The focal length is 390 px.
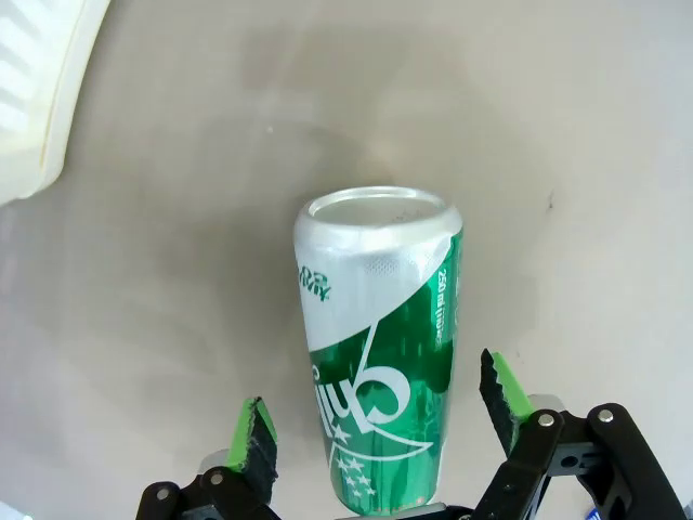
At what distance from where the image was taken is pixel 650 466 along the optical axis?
0.062 metres

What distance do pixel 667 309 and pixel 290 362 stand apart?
22.2 centimetres

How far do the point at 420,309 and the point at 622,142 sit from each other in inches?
4.98

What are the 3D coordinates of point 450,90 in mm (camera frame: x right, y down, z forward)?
(38, -63, 128)

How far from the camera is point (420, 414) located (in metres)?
0.121

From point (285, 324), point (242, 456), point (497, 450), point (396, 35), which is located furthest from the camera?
point (497, 450)

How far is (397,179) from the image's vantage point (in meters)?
0.140

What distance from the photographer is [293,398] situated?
7.05 inches

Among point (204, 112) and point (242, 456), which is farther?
point (204, 112)

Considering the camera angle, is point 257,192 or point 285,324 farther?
point 285,324

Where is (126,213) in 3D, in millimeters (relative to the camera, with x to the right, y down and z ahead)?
(-86, -21, 136)

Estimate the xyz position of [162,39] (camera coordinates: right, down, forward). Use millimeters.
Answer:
(-65, -80, 111)

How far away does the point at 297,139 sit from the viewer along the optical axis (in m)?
0.131

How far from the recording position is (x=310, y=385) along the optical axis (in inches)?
6.96

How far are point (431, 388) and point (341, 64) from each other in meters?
0.111

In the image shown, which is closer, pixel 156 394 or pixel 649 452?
pixel 649 452

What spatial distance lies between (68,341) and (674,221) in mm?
320

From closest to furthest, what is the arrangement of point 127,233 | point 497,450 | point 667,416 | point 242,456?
1. point 242,456
2. point 127,233
3. point 497,450
4. point 667,416

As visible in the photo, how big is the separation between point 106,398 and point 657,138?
0.309 metres

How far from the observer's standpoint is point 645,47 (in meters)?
0.119

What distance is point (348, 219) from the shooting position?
108mm

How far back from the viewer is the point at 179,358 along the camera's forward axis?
16.5 centimetres

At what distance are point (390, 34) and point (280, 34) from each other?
3.7 centimetres
